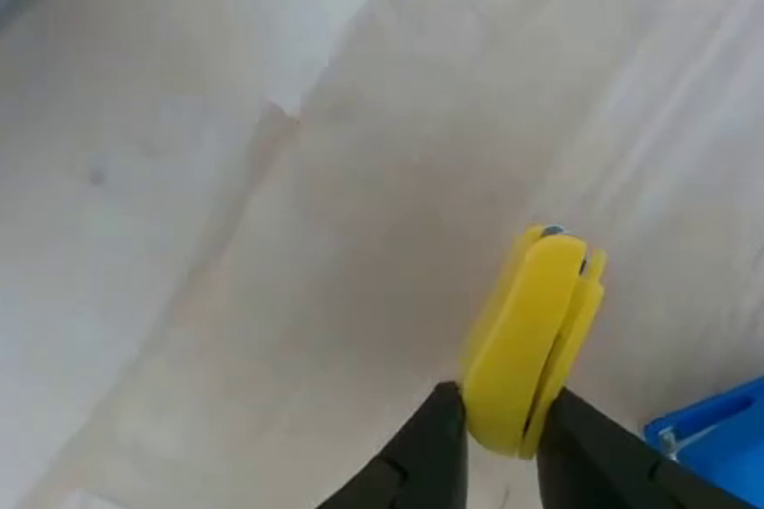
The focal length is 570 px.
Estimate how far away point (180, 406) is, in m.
0.121
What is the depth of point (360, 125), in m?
0.112
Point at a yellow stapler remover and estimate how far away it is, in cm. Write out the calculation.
Pixel: (540, 309)
Opposite edges: (481, 443), (571, 235)
Apparent size = √((571 - 481)² + (443 - 235)²) = 227 px
Real size ≈ 3.7 cm
Depth = focal length × real size / apparent size = 570 × 3.7 / 227 = 9.3 cm
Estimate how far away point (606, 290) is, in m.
0.123
